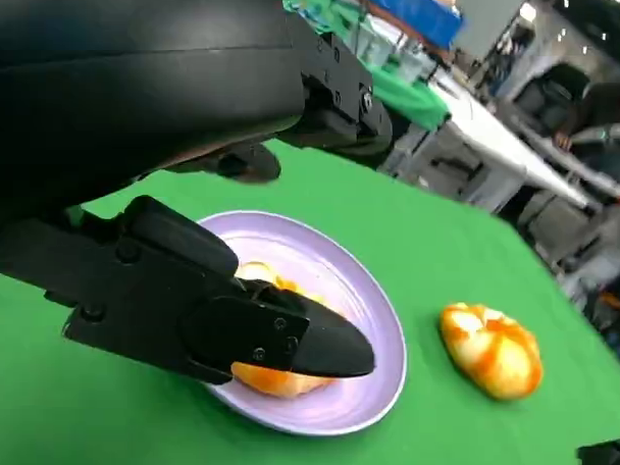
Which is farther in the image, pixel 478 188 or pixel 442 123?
pixel 478 188

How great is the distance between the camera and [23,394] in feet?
0.643

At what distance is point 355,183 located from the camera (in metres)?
0.579

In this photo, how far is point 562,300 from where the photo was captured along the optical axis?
63.3cm

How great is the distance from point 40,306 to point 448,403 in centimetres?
30.7

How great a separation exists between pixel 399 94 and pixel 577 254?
8.111 ft

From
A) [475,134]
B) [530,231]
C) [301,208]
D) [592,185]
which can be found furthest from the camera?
[530,231]

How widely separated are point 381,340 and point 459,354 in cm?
9.0

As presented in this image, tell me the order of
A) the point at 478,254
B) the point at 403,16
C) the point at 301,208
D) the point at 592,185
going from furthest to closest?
1. the point at 592,185
2. the point at 403,16
3. the point at 478,254
4. the point at 301,208

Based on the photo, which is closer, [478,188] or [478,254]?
[478,254]

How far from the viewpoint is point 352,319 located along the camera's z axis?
345 mm

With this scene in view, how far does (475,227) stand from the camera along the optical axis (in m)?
0.685

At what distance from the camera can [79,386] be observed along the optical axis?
8.26 inches

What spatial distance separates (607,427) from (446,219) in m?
0.335

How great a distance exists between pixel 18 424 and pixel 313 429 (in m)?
0.146

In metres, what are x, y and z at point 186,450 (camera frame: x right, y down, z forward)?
(-0.065, 0.116, 0.211)

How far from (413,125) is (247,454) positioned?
2.819ft

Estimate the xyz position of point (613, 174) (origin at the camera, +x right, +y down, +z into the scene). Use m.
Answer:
(1.714, -0.327, 2.231)

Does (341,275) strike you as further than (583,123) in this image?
No

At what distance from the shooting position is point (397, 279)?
0.440 m

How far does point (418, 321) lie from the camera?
400 mm

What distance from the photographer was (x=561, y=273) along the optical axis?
8.706 feet

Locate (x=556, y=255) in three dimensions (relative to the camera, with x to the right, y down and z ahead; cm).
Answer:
(179.0, 16.7, 288.7)
